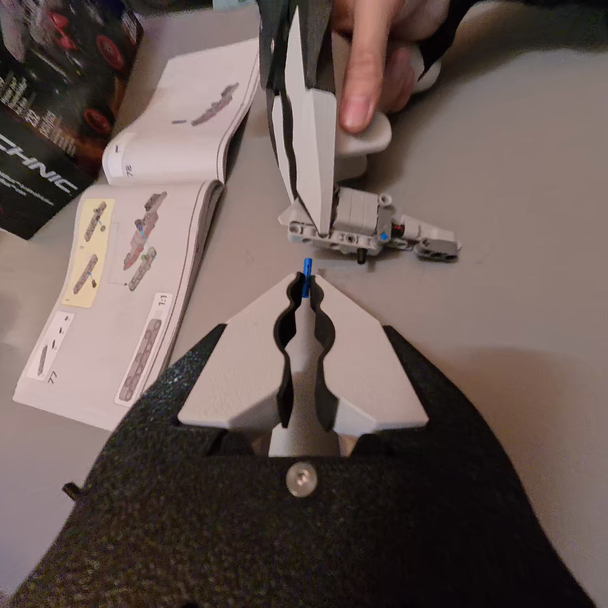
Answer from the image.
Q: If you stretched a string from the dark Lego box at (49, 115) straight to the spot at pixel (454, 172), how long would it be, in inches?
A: approximately 13.3in
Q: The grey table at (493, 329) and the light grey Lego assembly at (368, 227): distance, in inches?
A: approximately 3.3in
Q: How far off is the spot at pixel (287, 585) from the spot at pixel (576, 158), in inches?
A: approximately 9.4in
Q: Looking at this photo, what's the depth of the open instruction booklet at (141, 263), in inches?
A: approximately 7.9in
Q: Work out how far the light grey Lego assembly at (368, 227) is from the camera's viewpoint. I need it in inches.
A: approximately 5.5in
